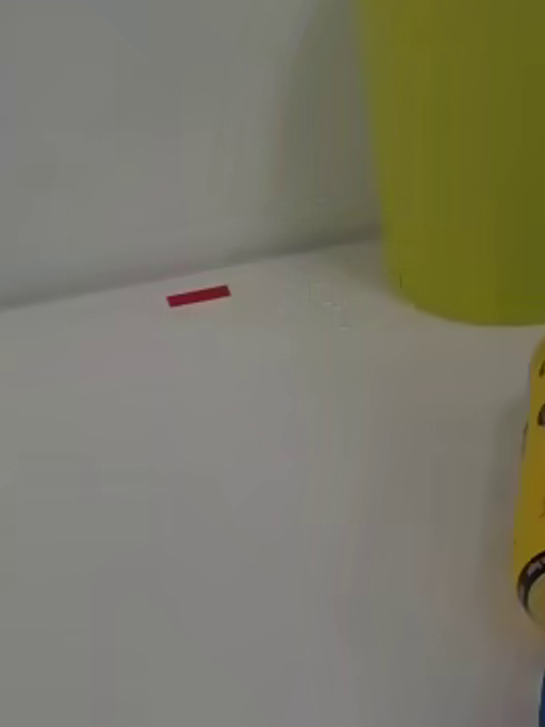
Query: How far off is the spot at pixel (429, 172) from the spot at pixel (154, 560)?
A. 72.8 cm B. 28.1 cm C. 45.2 cm D. 17.4 cm
Result: B
Query: What's the depth of the spot at pixel (287, 485) in this frame?
A. 28.9 cm B. 14.3 cm C. 20.3 cm D. 41.2 cm
Result: D
Query: Figure out whether the spot at pixel (160, 475) or the spot at pixel (90, 280) is nearer the camera.
A. the spot at pixel (90, 280) B. the spot at pixel (160, 475)
Result: B
Query: Which has the lower depth value, the spot at pixel (154, 560) or the spot at pixel (429, 172)?
A. the spot at pixel (429, 172) B. the spot at pixel (154, 560)
Result: B
Query: camera to the spot at pixel (301, 158) distance pls
A. 62.3 cm B. 32.6 cm
Result: A
